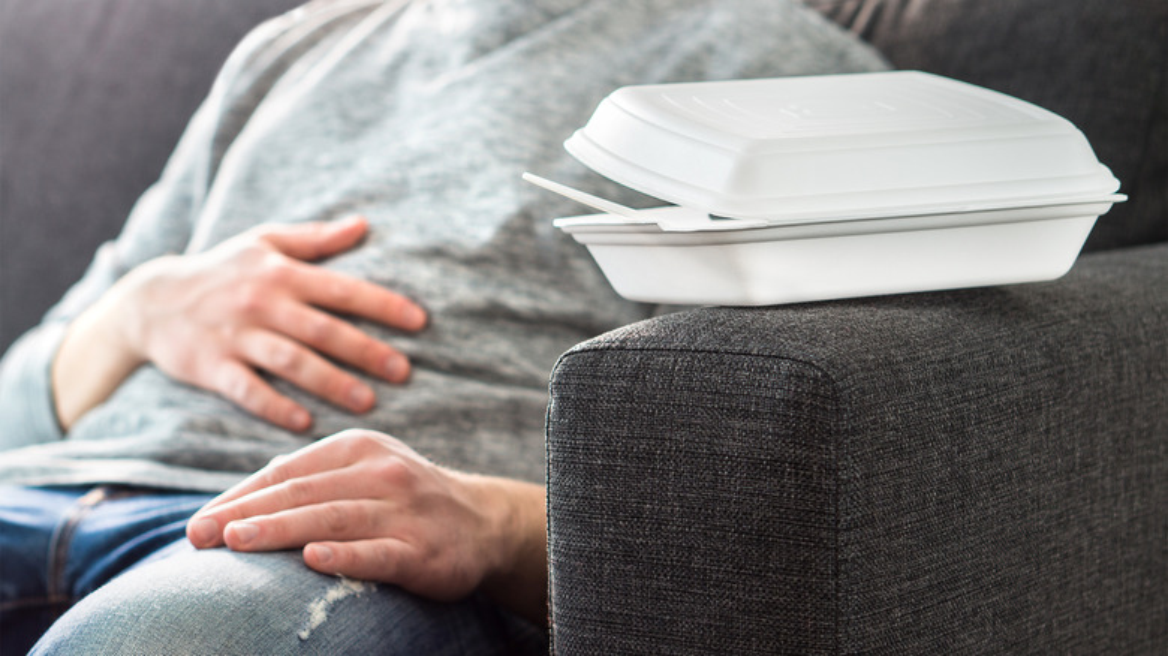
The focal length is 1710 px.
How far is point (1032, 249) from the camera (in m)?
0.76
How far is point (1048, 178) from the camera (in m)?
0.75
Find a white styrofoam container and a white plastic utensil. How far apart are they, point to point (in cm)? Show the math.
White styrofoam container: at (834, 189), depth: about 71.7 cm
White plastic utensil: at (584, 198), depth: about 72.8 cm
Difference in the image plane: about 10.5 cm
Depth difference = 72.8 - 71.7 = 1.1 cm
Straight-line distance = sqrt(difference in the image plane^2 + depth difference^2) = sqrt(10.5^2 + 1.1^2) = 10.6 cm
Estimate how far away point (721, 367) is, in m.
0.69
